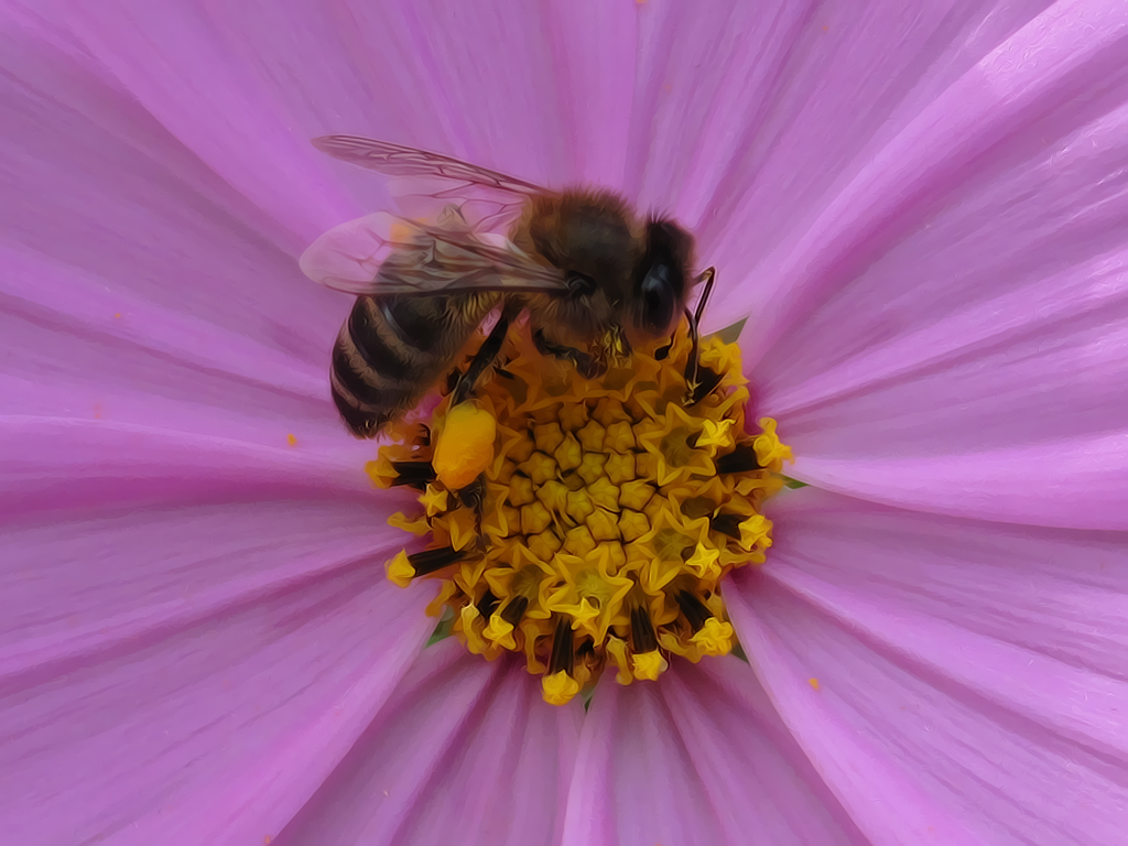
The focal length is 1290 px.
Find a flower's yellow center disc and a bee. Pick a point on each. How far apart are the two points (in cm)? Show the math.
Flower's yellow center disc: at (588, 509), depth ~ 4.5 cm
Bee: at (489, 271), depth ~ 3.8 cm
Gap across the image ~ 0.8 cm
Depth gap = 4.5 - 3.8 = 0.7 cm
Distance = sqrt(gap across the image**2 + depth gap**2) = sqrt(0.8**2 + 0.7**2) = 1.1 cm
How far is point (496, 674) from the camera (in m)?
0.047
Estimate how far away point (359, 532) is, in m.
0.047
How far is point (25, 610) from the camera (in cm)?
4.2
